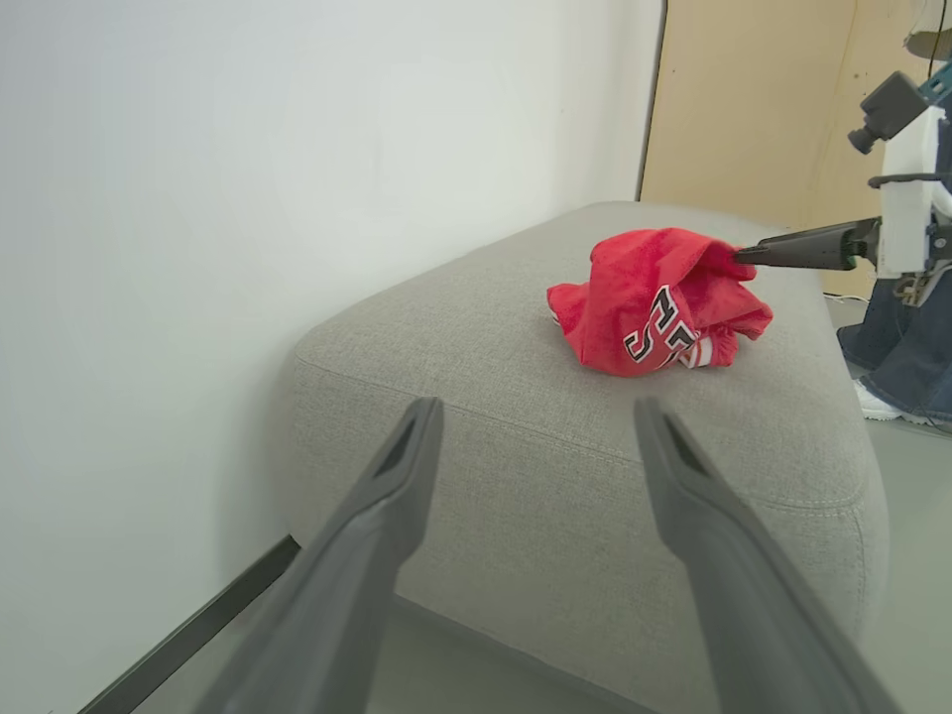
Prompt: Does the left side of the frame lie nearer to the clothing than the right side does?
Response: no

Prompt: Because of the red garment near x=660, y=308, which side of the frame is the risky lane, left or right?
Response: right

